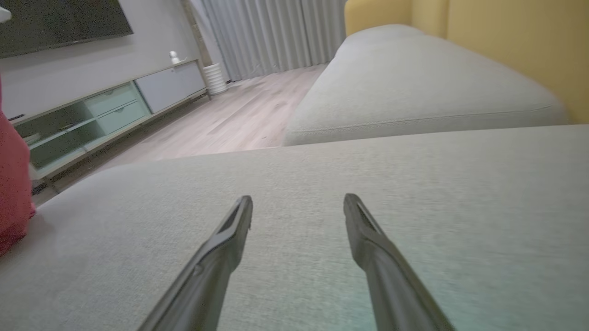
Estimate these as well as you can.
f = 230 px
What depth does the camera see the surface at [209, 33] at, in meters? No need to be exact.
3.38 meters

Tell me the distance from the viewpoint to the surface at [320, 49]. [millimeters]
3248 millimeters

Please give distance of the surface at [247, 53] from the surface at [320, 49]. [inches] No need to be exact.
46 inches

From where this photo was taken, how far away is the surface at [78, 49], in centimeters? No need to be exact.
182 centimeters

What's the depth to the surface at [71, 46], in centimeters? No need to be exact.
178 centimeters

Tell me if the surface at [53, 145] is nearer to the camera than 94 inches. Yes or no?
Yes

